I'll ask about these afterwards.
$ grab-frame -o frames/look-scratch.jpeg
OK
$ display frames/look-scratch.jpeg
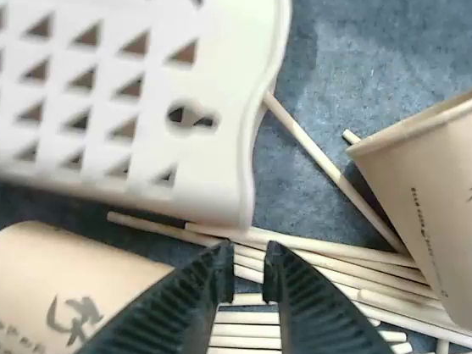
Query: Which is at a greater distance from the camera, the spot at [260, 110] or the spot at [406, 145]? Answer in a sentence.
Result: Of the pair the spot at [260, 110] and the spot at [406, 145], the one farther out is the spot at [260, 110].
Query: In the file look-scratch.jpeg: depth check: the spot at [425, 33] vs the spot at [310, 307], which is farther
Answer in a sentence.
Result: Of the spot at [425, 33] and the spot at [310, 307], the one farther from the camera is the spot at [425, 33].
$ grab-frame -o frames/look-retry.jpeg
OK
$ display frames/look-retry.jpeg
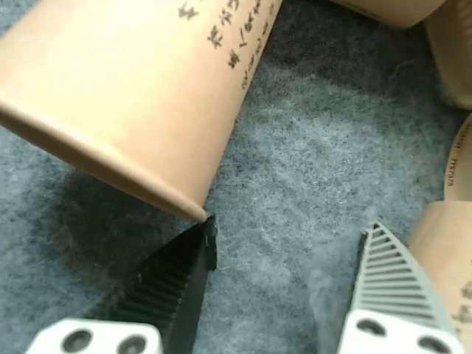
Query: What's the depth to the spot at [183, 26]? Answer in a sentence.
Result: The depth at the spot at [183, 26] is 7.5 cm.
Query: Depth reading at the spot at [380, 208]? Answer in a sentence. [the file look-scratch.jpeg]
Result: Along the camera's viewing axis, the spot at [380, 208] is 19.9 cm out.
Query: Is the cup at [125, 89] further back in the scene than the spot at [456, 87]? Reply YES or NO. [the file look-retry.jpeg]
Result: NO
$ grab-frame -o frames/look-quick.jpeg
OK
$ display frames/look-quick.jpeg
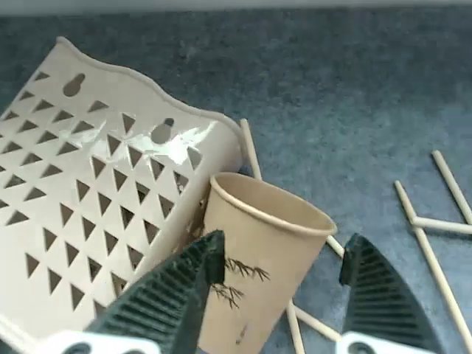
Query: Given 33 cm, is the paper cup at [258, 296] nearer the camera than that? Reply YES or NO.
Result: YES
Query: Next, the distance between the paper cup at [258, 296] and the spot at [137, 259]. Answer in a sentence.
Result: The paper cup at [258, 296] and the spot at [137, 259] are 7.1 cm apart.
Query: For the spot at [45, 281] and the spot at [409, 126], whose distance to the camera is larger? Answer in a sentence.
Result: Looking at the spot at [45, 281] and the spot at [409, 126], the one further back is the spot at [409, 126].
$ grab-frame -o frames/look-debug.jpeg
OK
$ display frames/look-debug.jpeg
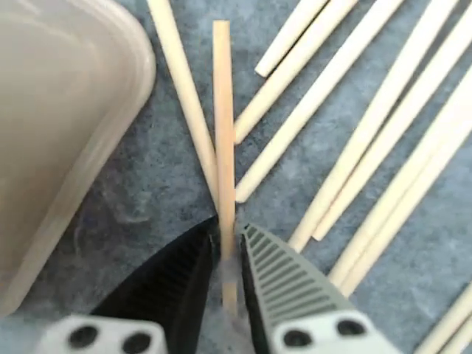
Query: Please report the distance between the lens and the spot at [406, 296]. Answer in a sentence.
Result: Measured from the camera, the spot at [406, 296] is 12.8 cm away.
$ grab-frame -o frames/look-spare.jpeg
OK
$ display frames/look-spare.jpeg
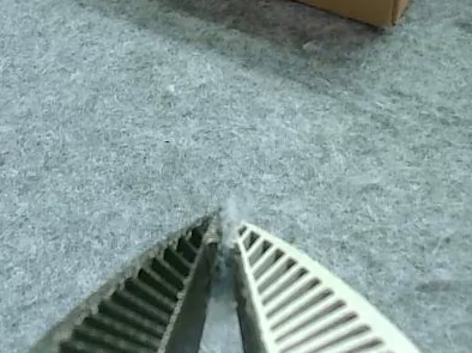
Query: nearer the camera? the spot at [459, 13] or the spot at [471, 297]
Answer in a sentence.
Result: For the spot at [459, 13] versus the spot at [471, 297], closer to the camera is the spot at [471, 297].
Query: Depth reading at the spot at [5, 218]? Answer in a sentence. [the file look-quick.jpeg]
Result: The photo places the spot at [5, 218] at a depth of 19.8 cm.
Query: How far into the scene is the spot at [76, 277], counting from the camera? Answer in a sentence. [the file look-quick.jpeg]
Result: The estimated depth of the spot at [76, 277] from the camera is 18.3 cm.
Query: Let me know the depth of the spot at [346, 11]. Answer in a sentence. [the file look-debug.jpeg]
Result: By my estimate, the spot at [346, 11] is 9.4 cm from the camera.
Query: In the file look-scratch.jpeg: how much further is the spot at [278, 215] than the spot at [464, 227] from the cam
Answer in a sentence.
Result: From the camera, the spot at [278, 215] is more distant than the spot at [464, 227] by 6.6 cm.
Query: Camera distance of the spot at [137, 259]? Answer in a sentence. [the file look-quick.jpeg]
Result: The z-distance from the camera to the spot at [137, 259] is 18.6 cm.
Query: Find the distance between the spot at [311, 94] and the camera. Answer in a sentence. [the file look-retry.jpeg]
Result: The distance between the lens and the spot at [311, 94] is 14.5 cm.
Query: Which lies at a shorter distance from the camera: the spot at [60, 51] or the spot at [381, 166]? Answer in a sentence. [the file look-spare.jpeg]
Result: When the spot at [60, 51] and the spot at [381, 166] are compared by distance to the camera, the closer is the spot at [381, 166].
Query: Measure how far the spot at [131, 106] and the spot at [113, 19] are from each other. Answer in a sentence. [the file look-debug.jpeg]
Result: A straight line from the spot at [131, 106] to the spot at [113, 19] would be 2.5 cm long.
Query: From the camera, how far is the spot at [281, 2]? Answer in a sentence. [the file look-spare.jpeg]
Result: In camera coordinates, the spot at [281, 2] has a depth of 25.0 cm.
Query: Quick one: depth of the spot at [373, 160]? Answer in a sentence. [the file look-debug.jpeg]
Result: In camera coordinates, the spot at [373, 160] has a depth of 10.7 cm.
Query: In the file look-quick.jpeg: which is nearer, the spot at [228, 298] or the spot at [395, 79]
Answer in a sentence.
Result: Between the spot at [228, 298] and the spot at [395, 79], the one closer to the camera is the spot at [228, 298].
